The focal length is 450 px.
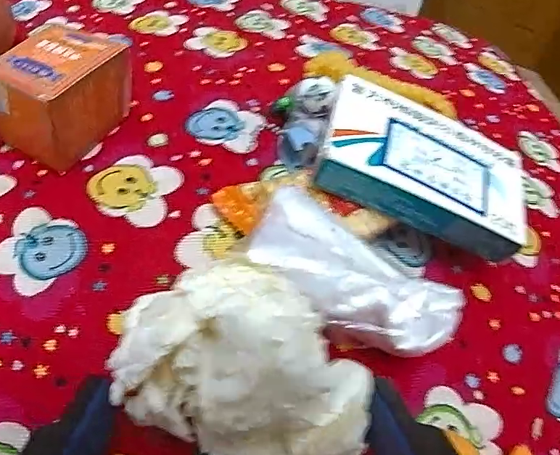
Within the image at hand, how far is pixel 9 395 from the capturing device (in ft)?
0.373

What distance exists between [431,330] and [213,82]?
0.176 metres

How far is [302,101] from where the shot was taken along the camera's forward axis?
0.192 metres

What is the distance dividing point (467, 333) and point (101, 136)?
0.588ft

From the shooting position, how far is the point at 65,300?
13.9cm

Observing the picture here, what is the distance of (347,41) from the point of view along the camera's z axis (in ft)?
0.998

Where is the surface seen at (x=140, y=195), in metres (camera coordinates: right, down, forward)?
(-0.056, -0.013, 0.174)

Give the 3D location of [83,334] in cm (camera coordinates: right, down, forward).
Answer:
(-6.4, 3.4, 13.3)

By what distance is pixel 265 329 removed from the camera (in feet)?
0.294

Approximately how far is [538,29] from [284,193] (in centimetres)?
216.8

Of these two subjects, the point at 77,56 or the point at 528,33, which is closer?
the point at 77,56

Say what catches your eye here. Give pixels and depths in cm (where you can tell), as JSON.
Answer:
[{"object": "clear plastic bag", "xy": [364, 281]}, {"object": "crumpled white paper wad", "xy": [241, 367], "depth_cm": 8.9}, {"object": "white-and-teal box", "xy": [423, 165], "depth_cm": 15.9}, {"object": "orange carton", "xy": [64, 96], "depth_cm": 14.9}]

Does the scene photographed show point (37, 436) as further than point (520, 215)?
No

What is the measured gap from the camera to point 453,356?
155 millimetres

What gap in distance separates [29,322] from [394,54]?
29.3 centimetres

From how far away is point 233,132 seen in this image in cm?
21.0

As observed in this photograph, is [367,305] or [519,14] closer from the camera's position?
[367,305]

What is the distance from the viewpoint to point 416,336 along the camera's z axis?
0.127 metres
